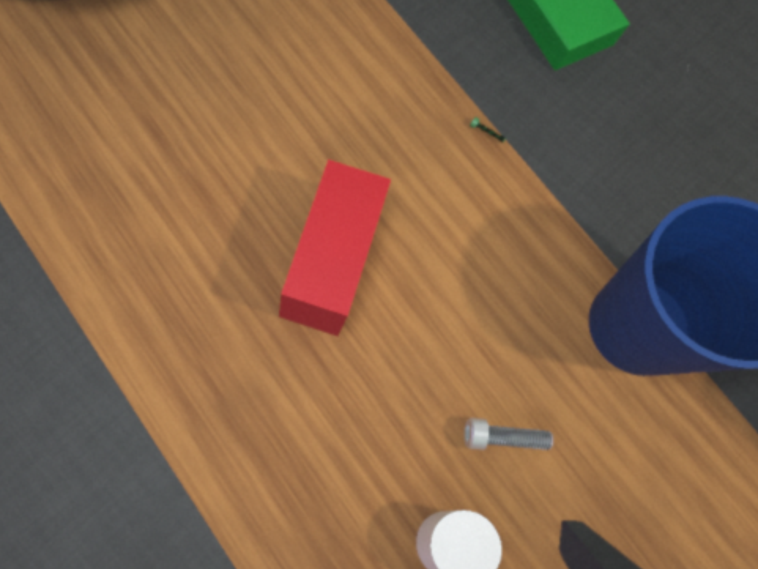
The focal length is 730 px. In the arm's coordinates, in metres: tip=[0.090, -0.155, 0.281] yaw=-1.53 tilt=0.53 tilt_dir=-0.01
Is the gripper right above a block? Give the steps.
Block: pixel (333, 248)
Going straight down, the gripper lands at: (264, 521)
Gap right in the image ≈ 0.034 m
Gap up in the image ≈ 0.128 m
Image right, in the arm's axes = (cos(yaw), sin(yaw)) = (cos(-1.53), sin(-1.53)) = (0.041, -0.999)
Image up, in the arm's axes = (-sin(yaw), cos(yaw)) = (0.999, 0.041)
Move = gap right × image right + gap up × image up = 0.034 × (0.041, -0.999) + 0.128 × (0.999, 0.041) = (0.129, -0.029) m
New position = tip + move = (0.090, -0.155) + (0.129, -0.029) = (0.219, -0.184) m
Distance to move = √(0.129² + (-0.029)²) = 0.132 m
Lined up (within 0.02 m)? 0.132 ≥ 0.02, so no
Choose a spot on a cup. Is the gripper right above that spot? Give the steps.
Cup: pixel (697, 290)
Going straight down, the gripper lands at: (264, 521)
Gap right in the image ≈ 0.224 m
Gap up in the image ≈ 0.113 m
Image right, in the arm's axes = (cos(yaw), sin(yaw)) = (cos(-1.53), sin(-1.53)) = (0.041, -0.999)
Image up, in the arm's axes = (-sin(yaw), cos(yaw)) = (0.999, 0.041)
Move = gap right × image right + gap up × image up = 0.224 × (0.041, -0.999) + 0.113 × (0.999, 0.041) = (0.122, -0.219) m
New position = tip + move = (0.090, -0.155) + (0.122, -0.219) = (0.212, -0.374) m
Distance to move = √(0.122² + (-0.219)²) = 0.251 m
Lined up (within 0.02 m)? 0.251 ≥ 0.02, so no
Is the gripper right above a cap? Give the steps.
Cap: pixel (459, 546)
Going straight down, the gripper lands at: (264, 521)
Gap right in the image ≈ 0.088 m
Gap up in the image ≈ -0.011 m
Image right, in the arm's axes = (cos(yaw), sin(yaw)) = (cos(-1.53), sin(-1.53)) = (0.041, -0.999)
Image up, in the arm's axes = (-sin(yaw), cos(yaw)) = (0.999, 0.041)
Move = gap right × image right + gap up × image up = 0.088 × (0.041, -0.999) + (-0.011) × (0.999, 0.041) = (-0.007, -0.088) m
New position = tip + move = (0.090, -0.155) + (-0.007, -0.088) = (0.083, -0.243) m
Distance to move = √((-0.007)² + (-0.088)²) = 0.088 m
Lined up (within 0.02 m)? 0.088 ≥ 0.02, so no
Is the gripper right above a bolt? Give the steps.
Bolt: pixel (505, 435)
Going straight down, the gripper lands at: (264, 521)
Gap right in the image ≈ 0.120 m
Gap up in the image ≈ 0.040 m
Image right, in the arm's axes = (cos(yaw), sin(yaw)) = (cos(-1.53), sin(-1.53)) = (0.041, -0.999)
Image up, in the arm's axes = (-sin(yaw), cos(yaw)) = (0.999, 0.041)
Move = gap right × image right + gap up × image up = 0.120 × (0.041, -0.999) + 0.040 × (0.999, 0.041) = (0.045, -0.118) m
New position = tip + move = (0.090, -0.155) + (0.045, -0.118) = (0.135, -0.273) m
Distance to move = √(0.045² + (-0.118)²) = 0.126 m
Lined up (within 0.02 m)? 0.126 ≥ 0.02, so no
